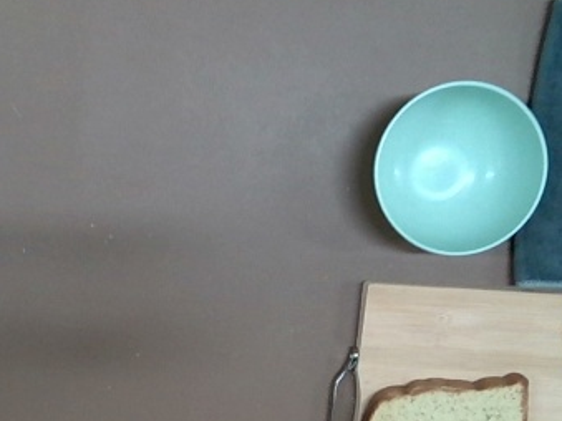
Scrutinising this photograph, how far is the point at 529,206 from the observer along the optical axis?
1.748ft

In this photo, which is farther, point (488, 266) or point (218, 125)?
point (488, 266)

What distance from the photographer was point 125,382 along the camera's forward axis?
55.3 centimetres

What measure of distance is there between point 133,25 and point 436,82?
25.7 centimetres

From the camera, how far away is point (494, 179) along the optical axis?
0.56 m

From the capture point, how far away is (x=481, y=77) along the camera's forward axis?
1.885 ft

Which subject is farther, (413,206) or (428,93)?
(413,206)

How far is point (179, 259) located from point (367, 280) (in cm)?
16.4

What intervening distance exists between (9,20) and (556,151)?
0.47 meters

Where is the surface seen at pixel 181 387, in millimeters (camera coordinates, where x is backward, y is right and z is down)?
(-559, -89, 158)

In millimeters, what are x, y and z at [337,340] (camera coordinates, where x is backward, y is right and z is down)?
(-575, 49, 116)

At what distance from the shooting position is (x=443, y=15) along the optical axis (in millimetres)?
567

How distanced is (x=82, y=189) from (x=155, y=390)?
19.0cm

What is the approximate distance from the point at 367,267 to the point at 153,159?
0.681 feet

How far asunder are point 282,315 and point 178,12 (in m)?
0.27

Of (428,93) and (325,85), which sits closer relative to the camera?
(428,93)

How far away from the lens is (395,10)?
0.56m

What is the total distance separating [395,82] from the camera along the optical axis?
0.57 m

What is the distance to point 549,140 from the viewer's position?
58.0cm

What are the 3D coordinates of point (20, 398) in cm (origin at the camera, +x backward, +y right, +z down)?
(-54.2, -23.5, 17.0)

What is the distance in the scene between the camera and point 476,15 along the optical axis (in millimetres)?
570
